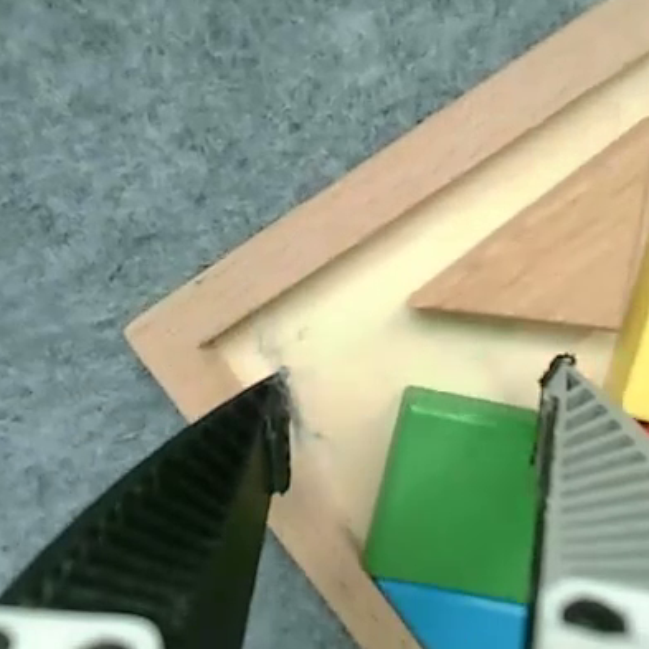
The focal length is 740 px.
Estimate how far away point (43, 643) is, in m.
0.071
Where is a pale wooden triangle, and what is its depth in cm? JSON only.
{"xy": [558, 250], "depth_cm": 12.1}
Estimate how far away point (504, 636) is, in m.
0.136
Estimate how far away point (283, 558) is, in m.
0.146
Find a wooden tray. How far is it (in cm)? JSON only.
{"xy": [464, 141], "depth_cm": 11.7}
